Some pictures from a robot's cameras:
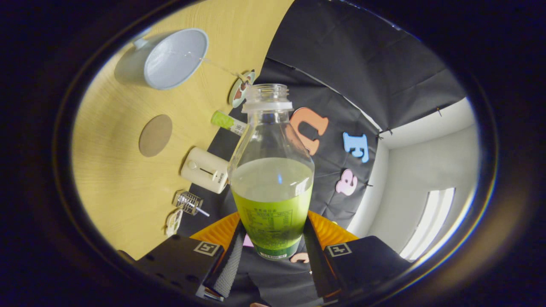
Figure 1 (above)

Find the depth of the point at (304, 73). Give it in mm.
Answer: 856
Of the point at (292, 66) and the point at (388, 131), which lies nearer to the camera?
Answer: point at (292, 66)
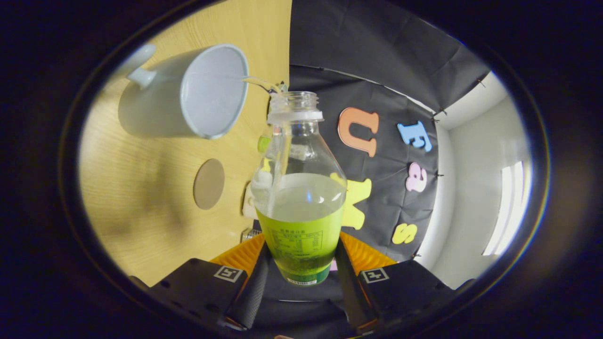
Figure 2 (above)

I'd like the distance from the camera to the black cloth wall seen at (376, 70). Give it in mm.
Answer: 720
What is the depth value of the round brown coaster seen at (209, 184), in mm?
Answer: 284
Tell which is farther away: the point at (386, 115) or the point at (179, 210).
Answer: point at (386, 115)
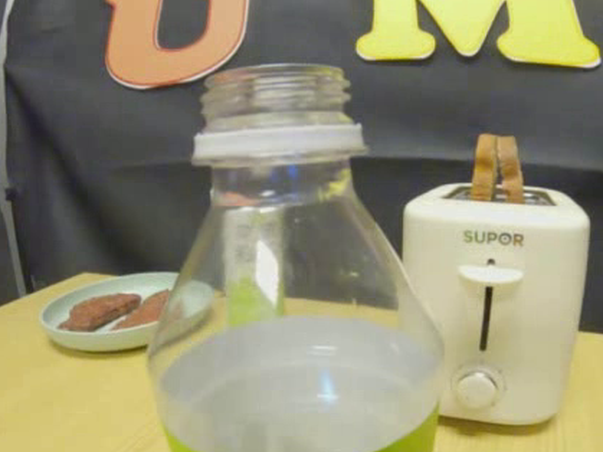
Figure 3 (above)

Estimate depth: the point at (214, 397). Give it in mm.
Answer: 79
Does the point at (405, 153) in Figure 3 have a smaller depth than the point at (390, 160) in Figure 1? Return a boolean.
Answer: True
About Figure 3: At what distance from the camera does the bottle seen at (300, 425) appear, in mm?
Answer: 75
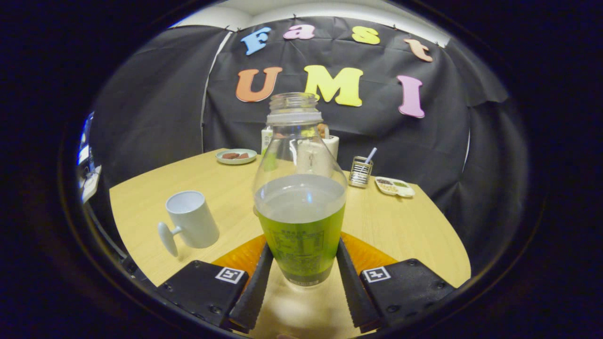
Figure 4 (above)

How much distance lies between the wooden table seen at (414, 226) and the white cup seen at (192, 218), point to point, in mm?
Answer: 475
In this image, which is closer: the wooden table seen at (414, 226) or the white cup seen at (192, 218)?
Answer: white cup
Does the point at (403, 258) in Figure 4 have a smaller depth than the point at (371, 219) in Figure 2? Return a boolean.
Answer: True
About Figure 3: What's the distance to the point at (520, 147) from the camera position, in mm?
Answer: 507
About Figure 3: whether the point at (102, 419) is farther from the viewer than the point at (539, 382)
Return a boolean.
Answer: True
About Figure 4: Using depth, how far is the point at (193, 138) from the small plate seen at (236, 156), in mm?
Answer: 571
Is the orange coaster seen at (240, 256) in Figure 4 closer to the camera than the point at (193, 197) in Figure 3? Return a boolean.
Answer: True
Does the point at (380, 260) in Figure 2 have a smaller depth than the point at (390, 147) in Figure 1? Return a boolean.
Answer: True
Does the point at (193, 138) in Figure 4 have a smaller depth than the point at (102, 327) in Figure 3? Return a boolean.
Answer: False
